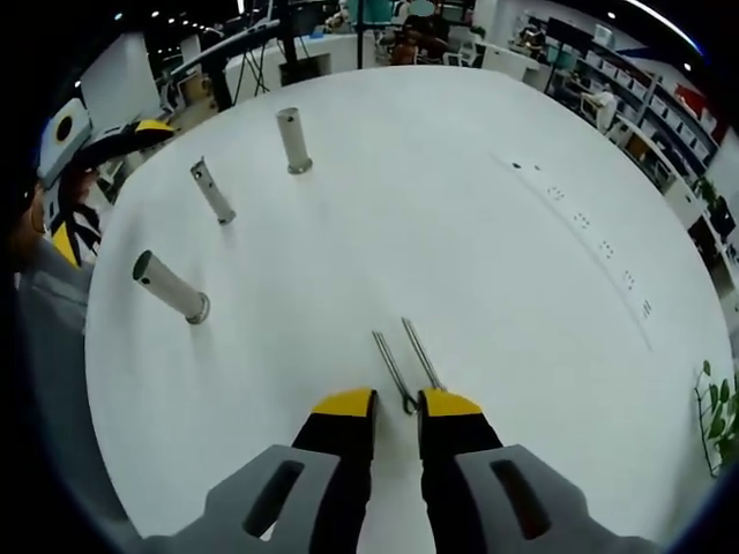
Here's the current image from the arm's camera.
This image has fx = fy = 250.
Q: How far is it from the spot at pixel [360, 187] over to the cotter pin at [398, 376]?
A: 155 mm
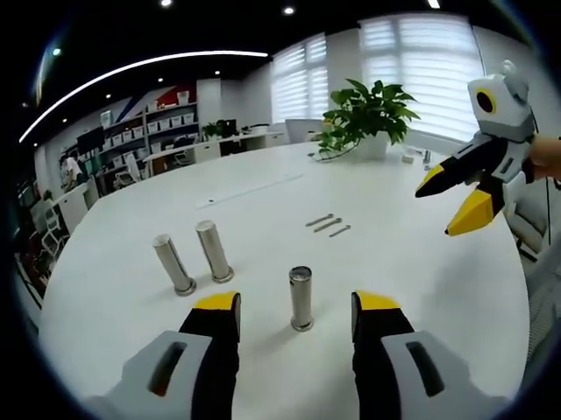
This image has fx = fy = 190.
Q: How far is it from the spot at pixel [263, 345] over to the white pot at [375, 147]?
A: 787 mm
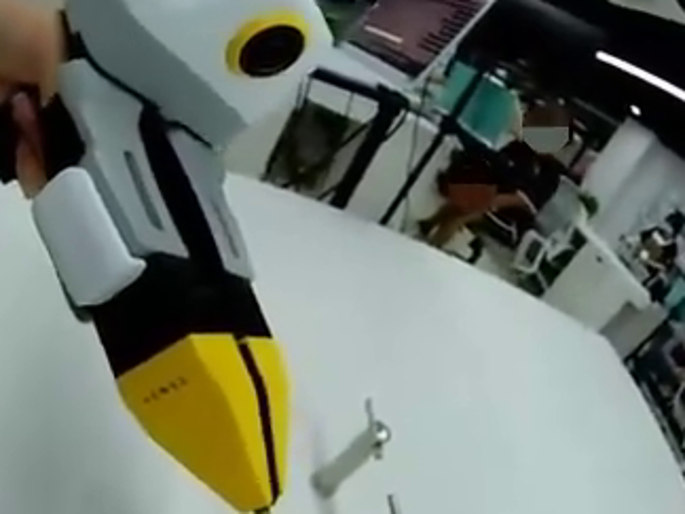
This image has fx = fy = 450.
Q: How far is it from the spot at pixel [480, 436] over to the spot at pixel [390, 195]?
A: 1882 mm
